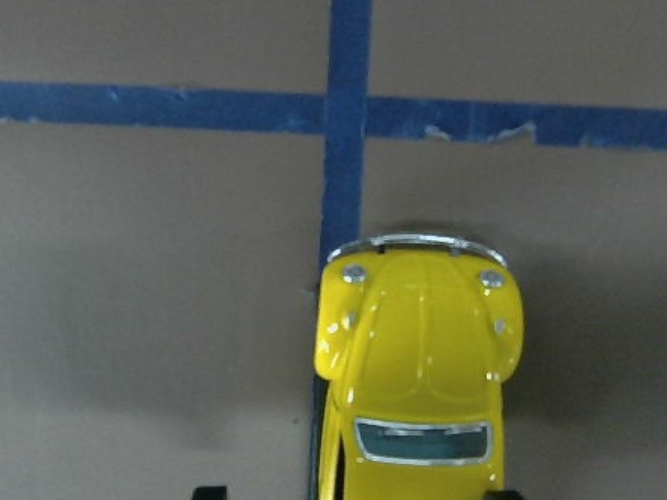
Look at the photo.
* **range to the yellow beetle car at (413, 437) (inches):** 6
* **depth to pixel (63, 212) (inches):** 7
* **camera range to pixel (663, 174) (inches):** 7
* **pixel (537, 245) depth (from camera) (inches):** 7
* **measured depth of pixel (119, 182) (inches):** 7
